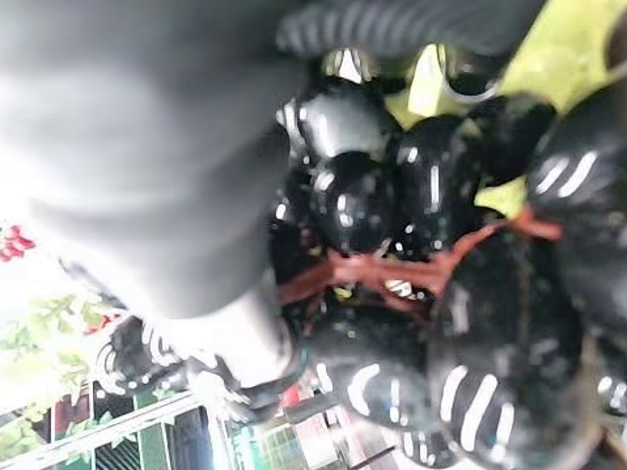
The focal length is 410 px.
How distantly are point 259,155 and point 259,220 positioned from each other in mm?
11

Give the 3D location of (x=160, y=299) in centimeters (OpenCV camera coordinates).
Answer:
(-2.7, 1.1, 7.2)

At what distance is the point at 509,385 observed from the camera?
0.212 feet

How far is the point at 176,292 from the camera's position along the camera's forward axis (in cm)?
7.1

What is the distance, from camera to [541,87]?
0.153 metres

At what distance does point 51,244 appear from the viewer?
0.062 m

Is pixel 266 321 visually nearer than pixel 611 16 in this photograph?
Yes

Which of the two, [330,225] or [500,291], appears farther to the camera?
[330,225]

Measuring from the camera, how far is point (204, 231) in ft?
0.204

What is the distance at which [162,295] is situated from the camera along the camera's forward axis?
0.071m

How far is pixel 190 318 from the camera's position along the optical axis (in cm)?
7.6

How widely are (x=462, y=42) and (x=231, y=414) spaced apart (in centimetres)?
9.5

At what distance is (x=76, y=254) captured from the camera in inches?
2.47

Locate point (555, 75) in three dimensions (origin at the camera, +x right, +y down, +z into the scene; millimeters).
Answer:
(86, -56, 152)

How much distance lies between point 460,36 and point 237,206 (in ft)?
0.147

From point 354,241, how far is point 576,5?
0.427 ft

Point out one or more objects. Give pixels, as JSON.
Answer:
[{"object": "black grapes", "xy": [496, 341]}]

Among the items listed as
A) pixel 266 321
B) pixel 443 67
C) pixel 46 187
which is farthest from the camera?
pixel 443 67
